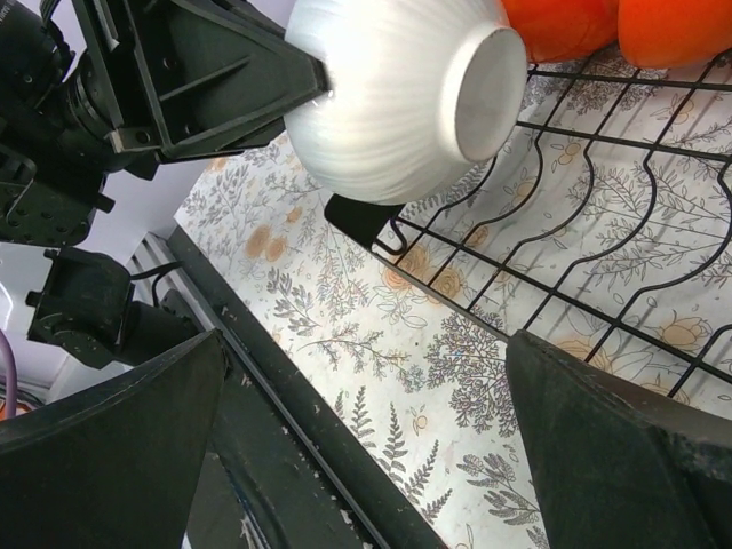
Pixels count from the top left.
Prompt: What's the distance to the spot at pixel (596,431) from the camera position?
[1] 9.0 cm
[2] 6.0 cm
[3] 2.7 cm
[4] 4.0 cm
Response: 1

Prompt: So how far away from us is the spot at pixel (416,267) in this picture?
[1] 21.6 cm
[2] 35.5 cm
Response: 2

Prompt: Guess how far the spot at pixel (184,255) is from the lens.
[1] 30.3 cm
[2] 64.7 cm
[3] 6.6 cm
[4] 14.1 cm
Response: 2

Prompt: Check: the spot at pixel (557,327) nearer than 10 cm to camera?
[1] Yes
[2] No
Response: 2

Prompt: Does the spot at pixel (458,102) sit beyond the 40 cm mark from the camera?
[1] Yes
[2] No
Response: 2

